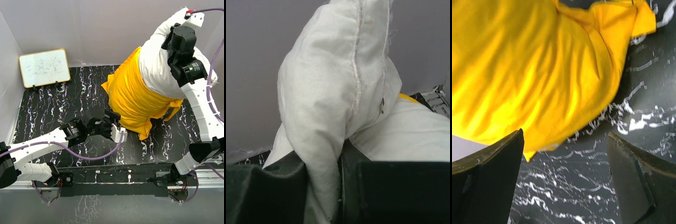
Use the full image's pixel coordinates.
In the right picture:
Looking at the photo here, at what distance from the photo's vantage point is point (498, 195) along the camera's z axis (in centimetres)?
9.7

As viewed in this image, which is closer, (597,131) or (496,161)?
(496,161)

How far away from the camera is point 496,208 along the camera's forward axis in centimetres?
9.6

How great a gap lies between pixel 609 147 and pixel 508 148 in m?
0.074

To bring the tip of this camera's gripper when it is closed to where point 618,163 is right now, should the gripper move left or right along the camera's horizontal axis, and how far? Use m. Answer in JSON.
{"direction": "right", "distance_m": 0.035}

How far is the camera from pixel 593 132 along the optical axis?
0.356 meters

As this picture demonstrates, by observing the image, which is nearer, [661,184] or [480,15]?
[661,184]

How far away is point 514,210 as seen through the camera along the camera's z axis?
2.005ft

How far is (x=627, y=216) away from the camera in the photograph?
100 mm

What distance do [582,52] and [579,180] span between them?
0.265 meters

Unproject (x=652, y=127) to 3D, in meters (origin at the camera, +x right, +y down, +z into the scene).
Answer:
(0.133, 0.023, 0.274)

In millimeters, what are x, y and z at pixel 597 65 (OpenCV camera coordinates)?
(48, -66, 261)

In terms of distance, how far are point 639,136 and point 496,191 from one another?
0.249m

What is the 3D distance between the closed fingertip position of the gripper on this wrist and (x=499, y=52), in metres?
0.128

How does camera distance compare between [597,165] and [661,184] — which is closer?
[661,184]

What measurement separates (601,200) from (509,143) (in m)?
0.297

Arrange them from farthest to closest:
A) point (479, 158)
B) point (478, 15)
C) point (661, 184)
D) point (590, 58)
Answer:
point (590, 58) → point (478, 15) → point (479, 158) → point (661, 184)

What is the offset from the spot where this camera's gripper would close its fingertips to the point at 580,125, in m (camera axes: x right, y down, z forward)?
(0.025, 0.001, 0.131)

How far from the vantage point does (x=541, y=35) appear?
0.229 metres

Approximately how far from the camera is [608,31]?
28.9 centimetres

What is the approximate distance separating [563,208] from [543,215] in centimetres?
9.8

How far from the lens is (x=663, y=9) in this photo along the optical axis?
0.834 ft

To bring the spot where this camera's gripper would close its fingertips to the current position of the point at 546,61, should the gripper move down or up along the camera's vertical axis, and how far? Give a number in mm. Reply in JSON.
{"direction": "up", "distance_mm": 85}

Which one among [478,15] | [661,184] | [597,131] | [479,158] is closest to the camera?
[661,184]

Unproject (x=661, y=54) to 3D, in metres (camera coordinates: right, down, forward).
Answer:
(0.141, -0.082, 0.259)

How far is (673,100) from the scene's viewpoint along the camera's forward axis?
25.1cm

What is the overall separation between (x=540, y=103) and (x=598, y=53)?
11.5 cm
